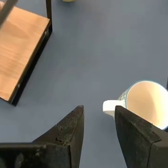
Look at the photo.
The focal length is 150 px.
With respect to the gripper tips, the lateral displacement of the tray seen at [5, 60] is 6.6 inches left.
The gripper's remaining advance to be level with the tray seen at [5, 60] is 7.7 inches.
